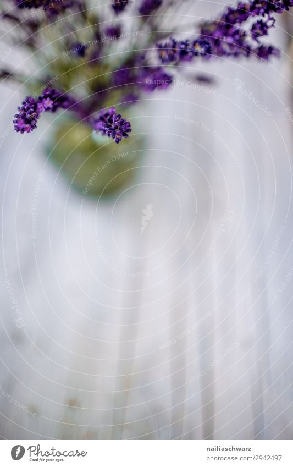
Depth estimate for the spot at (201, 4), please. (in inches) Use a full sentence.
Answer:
Looking through the camera, the spot at (201, 4) is about 14.7 inches away.
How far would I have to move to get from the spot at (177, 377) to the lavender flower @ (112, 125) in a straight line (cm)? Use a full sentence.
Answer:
The estimated distance from the lavender flower @ (112, 125) to the spot at (177, 377) is 18.8 centimetres.
